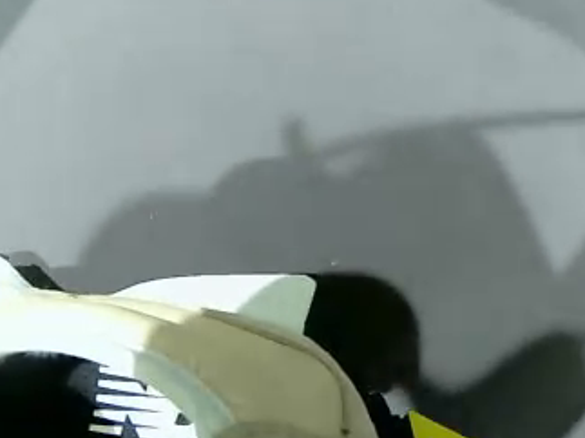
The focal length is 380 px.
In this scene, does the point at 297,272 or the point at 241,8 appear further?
the point at 241,8

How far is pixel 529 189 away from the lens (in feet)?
0.568

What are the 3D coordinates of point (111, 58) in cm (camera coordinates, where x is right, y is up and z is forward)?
(-11.0, 9.4, 19.2)

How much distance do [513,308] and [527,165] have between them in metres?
0.078

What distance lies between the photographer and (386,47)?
188 mm

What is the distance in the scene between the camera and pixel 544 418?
151 millimetres

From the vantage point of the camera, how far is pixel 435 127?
17.9 cm

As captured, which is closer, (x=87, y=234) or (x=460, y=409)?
(x=460, y=409)

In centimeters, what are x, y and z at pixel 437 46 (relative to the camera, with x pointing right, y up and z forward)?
(7.4, 9.9, 18.8)

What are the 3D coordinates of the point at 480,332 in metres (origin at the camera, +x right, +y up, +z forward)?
(0.089, -0.054, 0.161)

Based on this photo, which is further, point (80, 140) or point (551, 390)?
point (80, 140)

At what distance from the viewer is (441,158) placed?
0.176m

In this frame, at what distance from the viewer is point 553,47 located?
189mm

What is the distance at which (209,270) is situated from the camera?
17.1 cm

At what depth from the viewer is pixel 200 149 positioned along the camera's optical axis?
18.0 centimetres

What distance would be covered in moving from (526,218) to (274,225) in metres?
0.126

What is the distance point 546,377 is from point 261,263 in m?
0.157

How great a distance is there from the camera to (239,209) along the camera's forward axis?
0.572 feet

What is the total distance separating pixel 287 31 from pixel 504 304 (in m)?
0.182

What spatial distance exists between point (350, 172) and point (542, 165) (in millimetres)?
107

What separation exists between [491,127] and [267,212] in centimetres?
12.3
